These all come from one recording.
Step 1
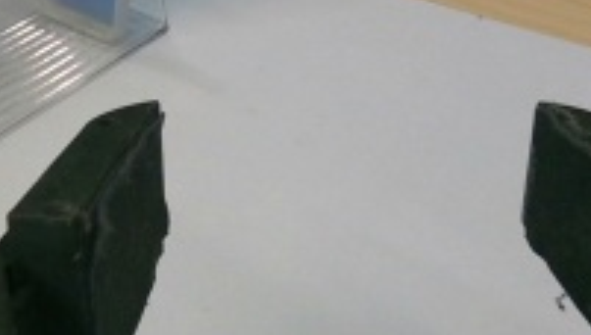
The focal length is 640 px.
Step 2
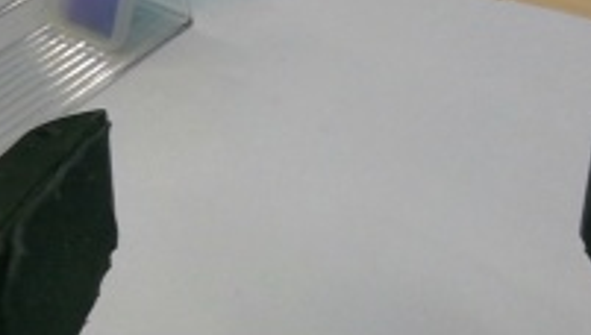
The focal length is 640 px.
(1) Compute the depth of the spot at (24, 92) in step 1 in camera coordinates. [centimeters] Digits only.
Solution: 35
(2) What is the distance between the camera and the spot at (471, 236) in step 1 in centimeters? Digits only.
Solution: 26
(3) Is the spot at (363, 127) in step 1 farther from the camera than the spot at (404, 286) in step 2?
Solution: yes
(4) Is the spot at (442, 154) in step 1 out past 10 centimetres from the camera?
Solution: yes
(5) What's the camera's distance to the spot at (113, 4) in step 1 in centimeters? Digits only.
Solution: 36
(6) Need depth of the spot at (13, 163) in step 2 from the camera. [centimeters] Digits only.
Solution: 8
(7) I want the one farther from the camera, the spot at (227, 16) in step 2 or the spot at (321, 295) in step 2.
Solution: spot at (227, 16) in step 2
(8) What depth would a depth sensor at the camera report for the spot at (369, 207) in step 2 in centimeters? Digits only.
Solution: 28
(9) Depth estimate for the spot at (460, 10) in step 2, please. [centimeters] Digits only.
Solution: 37
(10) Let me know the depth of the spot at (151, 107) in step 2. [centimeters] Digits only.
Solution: 34
